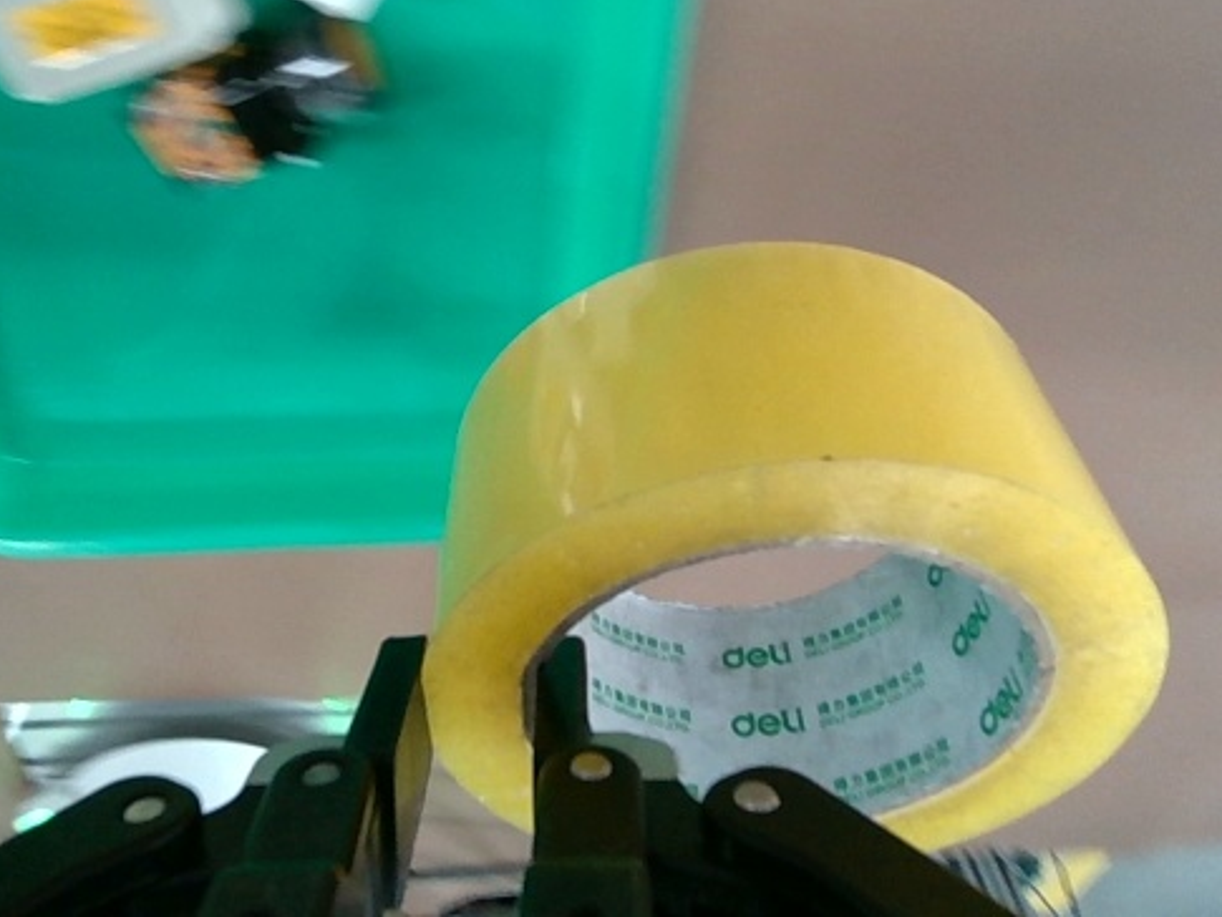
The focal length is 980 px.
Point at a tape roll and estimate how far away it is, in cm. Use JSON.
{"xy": [742, 399], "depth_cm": 12.6}
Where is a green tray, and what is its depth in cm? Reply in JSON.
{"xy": [102, 356], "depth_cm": 36.2}
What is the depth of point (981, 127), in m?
0.345
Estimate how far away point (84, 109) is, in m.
0.302
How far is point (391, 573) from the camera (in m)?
0.461
